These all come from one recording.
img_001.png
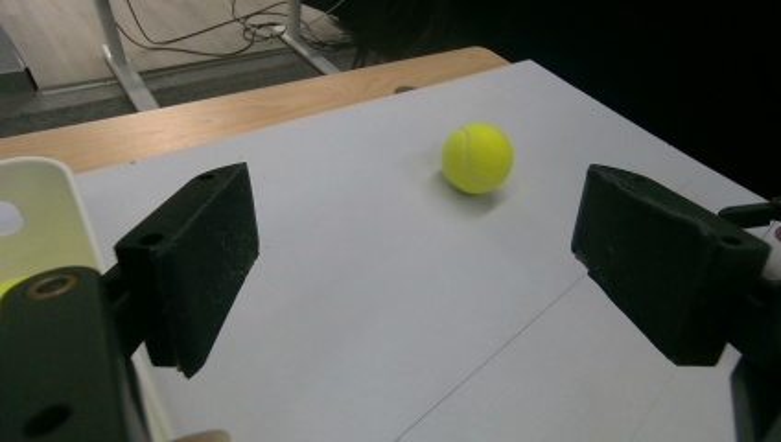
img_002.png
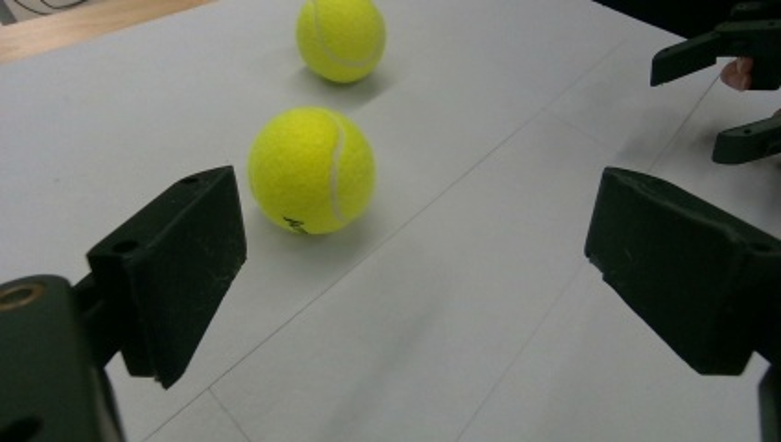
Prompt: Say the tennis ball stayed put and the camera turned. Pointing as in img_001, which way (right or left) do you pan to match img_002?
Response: right

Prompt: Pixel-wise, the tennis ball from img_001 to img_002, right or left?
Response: left

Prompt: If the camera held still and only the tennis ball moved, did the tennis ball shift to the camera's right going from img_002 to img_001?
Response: yes

